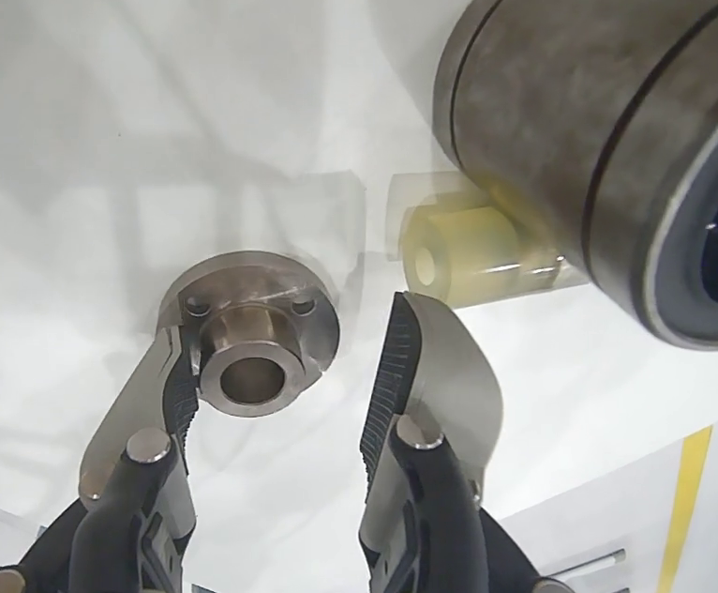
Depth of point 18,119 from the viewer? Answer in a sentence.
The picture puts point 18,119 at a depth of 0.096 m.

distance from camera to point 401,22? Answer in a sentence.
Looking through the camera, point 401,22 is about 0.114 m away.

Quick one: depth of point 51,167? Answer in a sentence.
From the lens, point 51,167 is about 0.104 m away.

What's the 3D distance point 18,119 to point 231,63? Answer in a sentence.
A straight line from point 18,119 to point 231,63 would be 0.052 m long.

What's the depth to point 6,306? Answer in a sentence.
Point 6,306 is at a depth of 0.119 m.

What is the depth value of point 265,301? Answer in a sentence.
The estimated depth of point 265,301 from the camera is 0.135 m.

